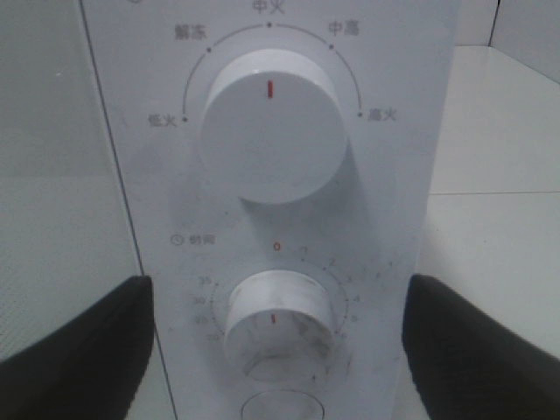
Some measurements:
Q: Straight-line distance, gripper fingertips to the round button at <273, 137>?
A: approximately 4.7 cm
